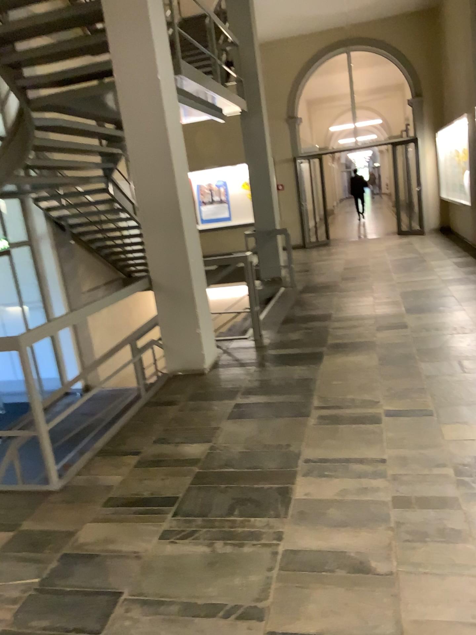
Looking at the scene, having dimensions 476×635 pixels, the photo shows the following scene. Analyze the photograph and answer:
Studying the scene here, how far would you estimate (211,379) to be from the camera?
4406mm

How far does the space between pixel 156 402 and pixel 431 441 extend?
2.07m

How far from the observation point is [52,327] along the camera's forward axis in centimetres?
318

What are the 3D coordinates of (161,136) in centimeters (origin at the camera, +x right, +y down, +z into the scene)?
(-63, -145, 426)

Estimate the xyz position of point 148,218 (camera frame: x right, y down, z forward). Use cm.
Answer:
(-74, -80, 434)

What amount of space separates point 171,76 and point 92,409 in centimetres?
279

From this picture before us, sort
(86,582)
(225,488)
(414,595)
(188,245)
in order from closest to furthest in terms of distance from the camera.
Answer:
(414,595) → (86,582) → (225,488) → (188,245)

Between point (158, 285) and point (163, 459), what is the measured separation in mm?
1791

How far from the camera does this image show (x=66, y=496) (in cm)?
286

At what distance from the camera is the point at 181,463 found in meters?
3.07

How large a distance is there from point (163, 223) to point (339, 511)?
2776 mm

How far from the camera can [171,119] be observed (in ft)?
14.2

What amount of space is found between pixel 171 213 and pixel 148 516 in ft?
8.33

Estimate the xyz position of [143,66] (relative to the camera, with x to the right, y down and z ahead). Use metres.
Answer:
(-0.76, -1.97, 4.18)

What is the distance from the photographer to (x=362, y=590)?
6.32ft

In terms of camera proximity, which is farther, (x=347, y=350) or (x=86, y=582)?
(x=347, y=350)

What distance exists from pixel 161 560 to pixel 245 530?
387 millimetres

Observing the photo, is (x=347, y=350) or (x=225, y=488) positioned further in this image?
(x=347, y=350)

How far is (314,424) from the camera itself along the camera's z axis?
332 cm

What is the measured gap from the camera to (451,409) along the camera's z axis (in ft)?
10.7

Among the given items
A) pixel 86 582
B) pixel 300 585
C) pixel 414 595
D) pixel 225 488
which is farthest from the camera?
pixel 225 488

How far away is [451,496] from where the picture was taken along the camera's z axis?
2412 mm
